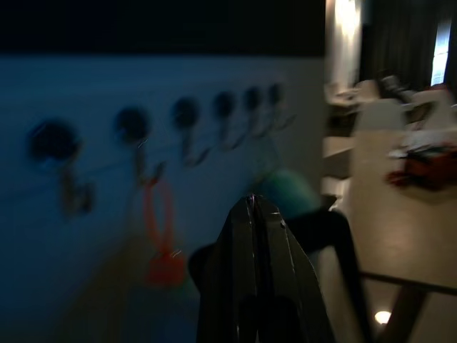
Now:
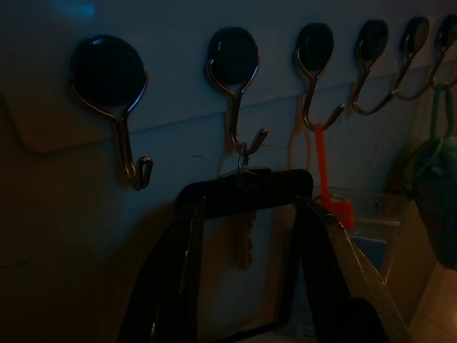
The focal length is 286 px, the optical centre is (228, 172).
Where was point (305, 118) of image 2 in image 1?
[140, 176]
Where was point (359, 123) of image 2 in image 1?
[197, 172]
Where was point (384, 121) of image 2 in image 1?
[222, 168]
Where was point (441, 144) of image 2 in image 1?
[270, 178]
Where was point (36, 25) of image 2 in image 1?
out of view
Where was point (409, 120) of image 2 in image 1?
[246, 163]
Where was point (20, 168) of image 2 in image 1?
out of view
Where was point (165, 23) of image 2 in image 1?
out of view
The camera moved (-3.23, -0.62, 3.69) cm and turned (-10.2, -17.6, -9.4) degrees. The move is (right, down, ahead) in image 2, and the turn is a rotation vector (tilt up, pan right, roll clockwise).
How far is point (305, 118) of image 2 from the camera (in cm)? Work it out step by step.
In image 1: (140, 176)
Lens distortion: small
With the camera's turn undone = (140, 176) rotated by (10.2, 17.6, 9.4) degrees = (234, 118)
Parallax in x = 234 − 305 = -71 px
Pixels from centre = 234 − 228 = 6 px
Depth = (focal length × move right − pixels from centre × move ahead) / parallax = (286 × (-3.23) − 6 × 3.69) / (-71) = (-923.78 − 22.14) / (-71) = -945.92 / (-71) = 13.3 cm
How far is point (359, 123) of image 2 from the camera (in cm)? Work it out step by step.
In image 1: (197, 172)
Lens distortion: small
With the camera's turn undone = (197, 172) rotated by (10.2, 17.6, 9.4) degrees = (291, 122)
Parallax in x = 291 − 359 = -68 px
Pixels from centre = 291 − 228 = 63 px
Depth = (focal length × move right − pixels from centre × move ahead) / parallax = (286 × (-3.23) − 63 × 3.69) / (-68) = (-923.78 − 232.47) / (-68) = -1156.25 / (-68) = 17.0 cm
